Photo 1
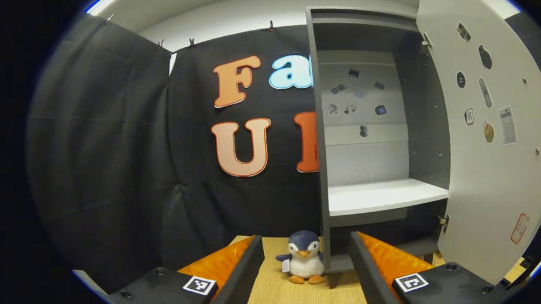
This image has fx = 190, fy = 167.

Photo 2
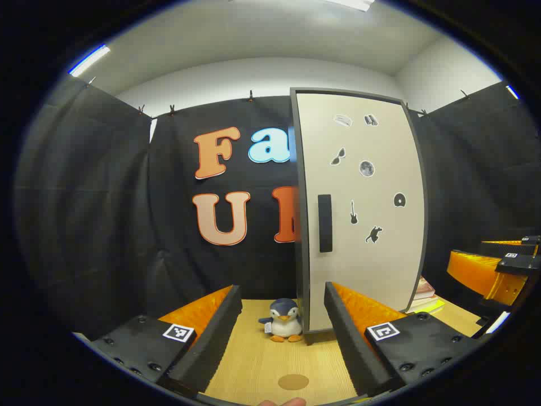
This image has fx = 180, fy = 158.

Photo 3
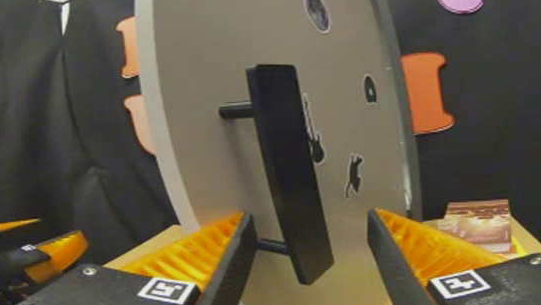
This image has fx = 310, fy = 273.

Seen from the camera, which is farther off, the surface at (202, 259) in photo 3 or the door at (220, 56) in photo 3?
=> The door at (220, 56) in photo 3
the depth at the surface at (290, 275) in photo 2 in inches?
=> 36.8 inches
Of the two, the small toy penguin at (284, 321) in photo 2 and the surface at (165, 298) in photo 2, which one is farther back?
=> The surface at (165, 298) in photo 2
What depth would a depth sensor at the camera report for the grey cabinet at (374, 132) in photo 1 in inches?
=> 25.6 inches
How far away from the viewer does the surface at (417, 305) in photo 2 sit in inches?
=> 19.8 inches
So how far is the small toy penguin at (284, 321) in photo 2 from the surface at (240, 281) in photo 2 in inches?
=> 19.6 inches
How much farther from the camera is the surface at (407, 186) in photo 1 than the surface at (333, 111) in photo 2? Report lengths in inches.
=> 2.6 inches
